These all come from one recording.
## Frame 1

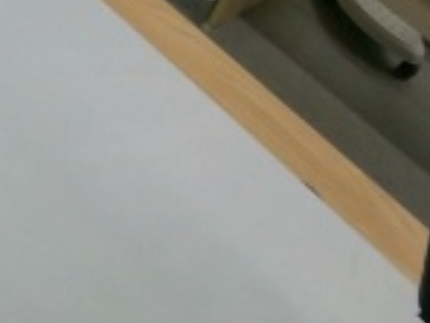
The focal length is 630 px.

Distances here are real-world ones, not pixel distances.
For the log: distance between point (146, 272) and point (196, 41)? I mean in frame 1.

25.8 centimeters

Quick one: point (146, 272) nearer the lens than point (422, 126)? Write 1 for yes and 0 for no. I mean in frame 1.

1

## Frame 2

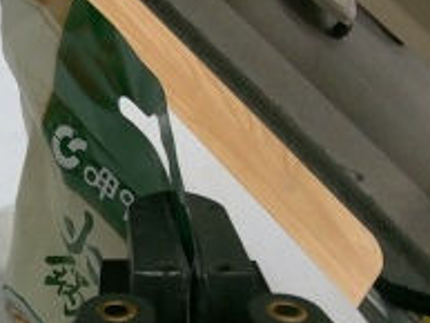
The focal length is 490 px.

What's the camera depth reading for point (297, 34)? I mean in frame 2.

Roughly 171.5 centimeters.

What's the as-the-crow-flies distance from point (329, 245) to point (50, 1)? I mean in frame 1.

That's roughly 26.9 centimeters.

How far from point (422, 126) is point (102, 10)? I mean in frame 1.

That's roughly 147.6 centimeters.

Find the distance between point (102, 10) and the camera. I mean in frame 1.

Roughly 48.8 centimeters from the viewpoint.

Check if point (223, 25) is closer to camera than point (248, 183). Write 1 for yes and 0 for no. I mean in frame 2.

0

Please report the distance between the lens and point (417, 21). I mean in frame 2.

It's 125.4 centimeters away.

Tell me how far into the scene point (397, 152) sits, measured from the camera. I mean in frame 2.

Looks like 160.7 centimeters.

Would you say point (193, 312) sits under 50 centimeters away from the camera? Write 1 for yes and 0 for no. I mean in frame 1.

1

